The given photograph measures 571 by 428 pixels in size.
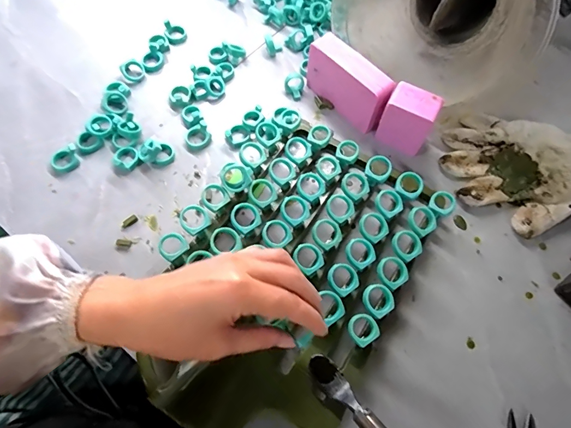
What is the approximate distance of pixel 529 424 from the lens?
34.6 centimetres

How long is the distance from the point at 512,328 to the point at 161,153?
0.421 m

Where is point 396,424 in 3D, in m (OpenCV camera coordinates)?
(0.099, 0.189, 0.345)

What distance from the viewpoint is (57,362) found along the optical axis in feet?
0.892

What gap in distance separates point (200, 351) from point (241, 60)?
403 mm

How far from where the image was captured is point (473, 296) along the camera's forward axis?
40.0cm

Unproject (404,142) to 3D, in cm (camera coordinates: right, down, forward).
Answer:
(14.3, -8.6, 46.3)

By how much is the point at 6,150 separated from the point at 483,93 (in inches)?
21.53

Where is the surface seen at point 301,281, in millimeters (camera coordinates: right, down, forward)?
(12, 51, 292)

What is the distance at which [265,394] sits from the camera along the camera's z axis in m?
0.318

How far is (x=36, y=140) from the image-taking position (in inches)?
18.19

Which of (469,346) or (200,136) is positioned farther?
(200,136)

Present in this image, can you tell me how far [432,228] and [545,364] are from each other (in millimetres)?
166

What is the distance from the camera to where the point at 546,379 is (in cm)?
36.5

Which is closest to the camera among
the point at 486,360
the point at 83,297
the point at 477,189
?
the point at 83,297

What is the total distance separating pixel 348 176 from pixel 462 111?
157mm

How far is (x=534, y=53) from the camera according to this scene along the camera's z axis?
0.370 meters

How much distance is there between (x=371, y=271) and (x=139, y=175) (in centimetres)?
28.1

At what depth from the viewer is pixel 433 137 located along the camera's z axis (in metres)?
0.490

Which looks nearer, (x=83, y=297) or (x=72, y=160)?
(x=83, y=297)

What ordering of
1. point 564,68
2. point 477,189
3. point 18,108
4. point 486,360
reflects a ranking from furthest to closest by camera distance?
point 564,68 > point 18,108 > point 477,189 > point 486,360

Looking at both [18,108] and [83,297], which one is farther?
[18,108]

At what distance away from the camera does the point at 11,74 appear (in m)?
0.503
